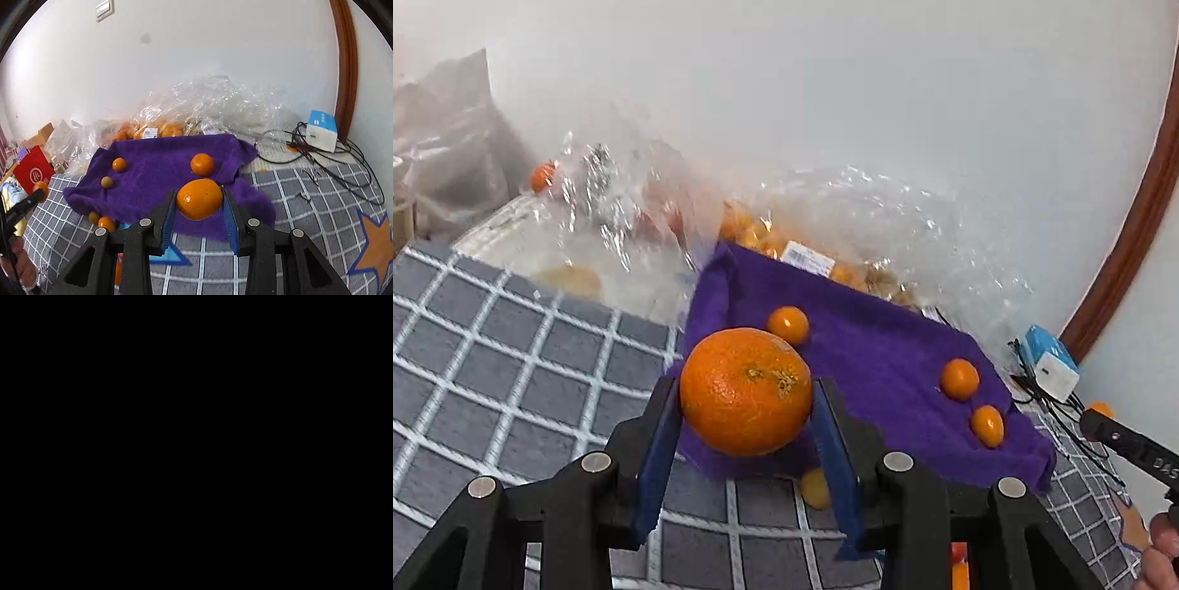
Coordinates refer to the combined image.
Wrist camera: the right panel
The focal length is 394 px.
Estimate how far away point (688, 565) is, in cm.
14.5
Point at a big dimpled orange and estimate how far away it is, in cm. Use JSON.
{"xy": [746, 390], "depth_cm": 10.4}
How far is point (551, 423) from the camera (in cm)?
18.0
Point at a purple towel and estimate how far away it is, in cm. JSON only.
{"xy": [886, 374], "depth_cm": 34.2}
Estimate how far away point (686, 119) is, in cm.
46.8
